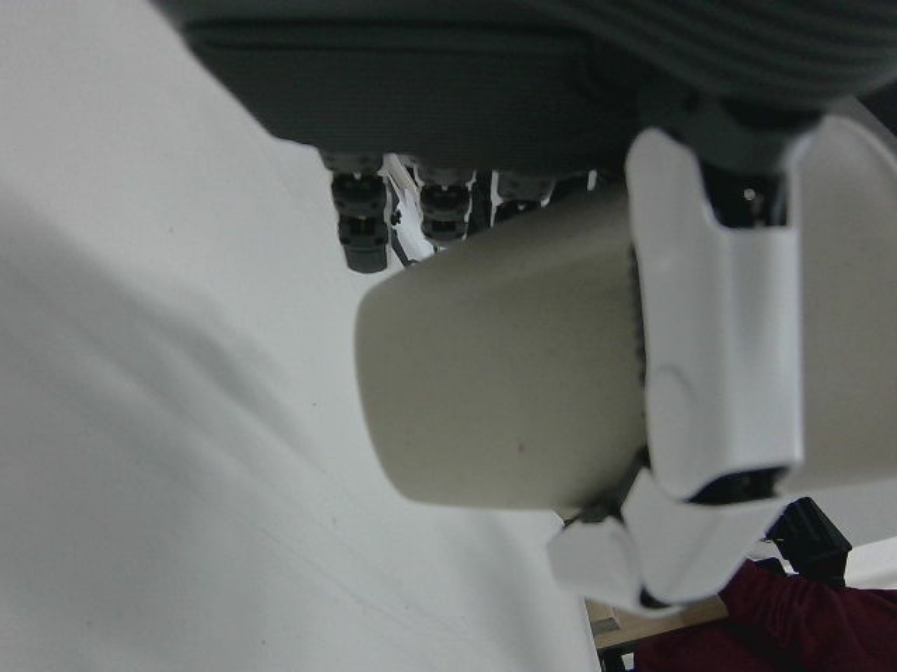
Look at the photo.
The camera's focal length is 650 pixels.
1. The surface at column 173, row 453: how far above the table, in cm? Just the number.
0.0
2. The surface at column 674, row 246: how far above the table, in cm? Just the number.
17.8
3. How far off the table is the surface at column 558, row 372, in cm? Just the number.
15.9
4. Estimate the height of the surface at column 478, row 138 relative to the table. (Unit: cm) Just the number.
16.0
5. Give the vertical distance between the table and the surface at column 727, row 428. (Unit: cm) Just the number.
17.7
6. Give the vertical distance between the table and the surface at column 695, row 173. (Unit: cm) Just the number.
18.3
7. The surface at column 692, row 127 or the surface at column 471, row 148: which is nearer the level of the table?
surface at column 471, row 148
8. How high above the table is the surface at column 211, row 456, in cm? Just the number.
0.0
